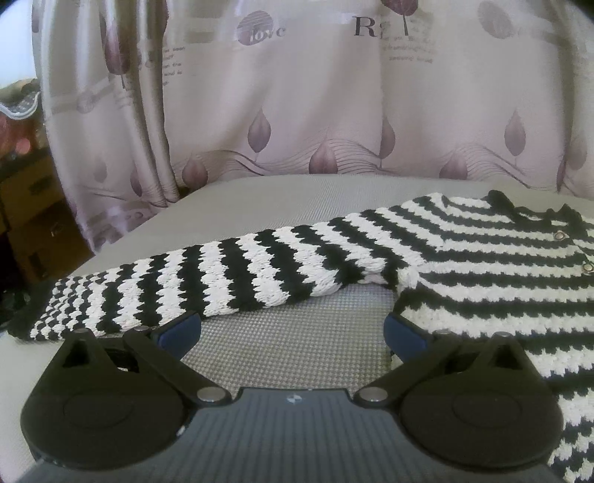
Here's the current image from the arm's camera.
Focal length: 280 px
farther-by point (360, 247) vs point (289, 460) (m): 0.24
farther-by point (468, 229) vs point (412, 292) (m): 0.10
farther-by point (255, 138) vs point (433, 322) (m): 0.37
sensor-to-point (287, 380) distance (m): 0.17
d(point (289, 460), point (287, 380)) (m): 0.14
